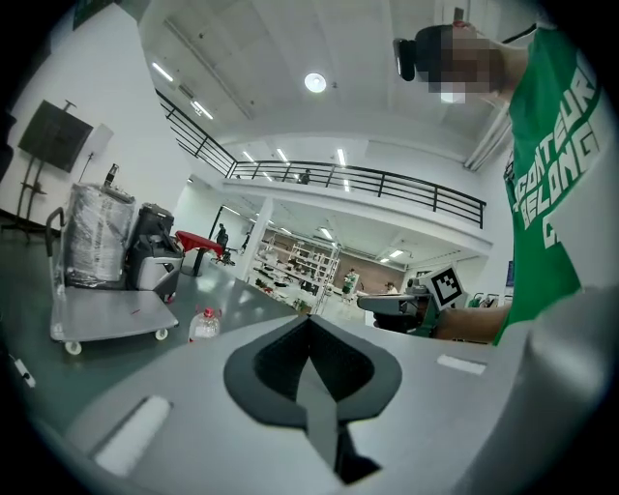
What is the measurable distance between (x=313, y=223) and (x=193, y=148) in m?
5.070

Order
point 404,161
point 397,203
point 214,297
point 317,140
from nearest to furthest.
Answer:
point 214,297 < point 397,203 < point 404,161 < point 317,140

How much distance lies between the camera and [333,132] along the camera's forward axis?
12.383 feet

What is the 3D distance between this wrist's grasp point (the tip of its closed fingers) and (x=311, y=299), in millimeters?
3413

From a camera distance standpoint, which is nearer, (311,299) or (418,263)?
(311,299)

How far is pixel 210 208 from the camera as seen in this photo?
5.566 m

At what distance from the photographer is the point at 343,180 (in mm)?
3426

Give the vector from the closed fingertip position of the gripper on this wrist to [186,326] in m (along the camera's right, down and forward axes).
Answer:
(-1.335, 0.823, 1.083)

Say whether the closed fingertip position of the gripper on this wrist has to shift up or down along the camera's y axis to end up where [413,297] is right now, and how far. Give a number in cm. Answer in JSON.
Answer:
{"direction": "down", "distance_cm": 4.0}

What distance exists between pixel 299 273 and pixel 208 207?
16.775 feet

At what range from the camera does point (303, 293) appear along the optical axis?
3467 millimetres

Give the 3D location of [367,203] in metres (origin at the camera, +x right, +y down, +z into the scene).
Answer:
(1.180, -0.856, 2.798)

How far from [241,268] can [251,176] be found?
317.6 cm

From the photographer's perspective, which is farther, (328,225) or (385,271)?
(385,271)

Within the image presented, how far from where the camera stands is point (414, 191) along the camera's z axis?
2839 mm

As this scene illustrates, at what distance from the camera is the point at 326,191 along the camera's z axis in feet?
10.214

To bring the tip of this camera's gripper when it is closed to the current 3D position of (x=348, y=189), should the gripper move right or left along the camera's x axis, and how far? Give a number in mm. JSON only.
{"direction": "right", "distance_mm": 973}

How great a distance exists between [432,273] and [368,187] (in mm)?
3521

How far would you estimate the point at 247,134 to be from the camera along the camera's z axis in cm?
506.8

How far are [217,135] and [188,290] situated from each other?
7839 millimetres

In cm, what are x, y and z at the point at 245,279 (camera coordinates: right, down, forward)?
(-167.9, 90.7, 364.0)

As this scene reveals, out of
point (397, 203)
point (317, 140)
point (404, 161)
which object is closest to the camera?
point (397, 203)

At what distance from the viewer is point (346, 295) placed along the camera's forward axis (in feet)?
22.051

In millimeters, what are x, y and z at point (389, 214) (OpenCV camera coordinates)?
(1603, -629, 2678)

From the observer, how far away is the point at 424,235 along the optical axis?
2480 millimetres

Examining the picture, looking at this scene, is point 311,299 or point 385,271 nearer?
point 311,299

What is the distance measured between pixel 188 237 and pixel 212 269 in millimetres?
1572
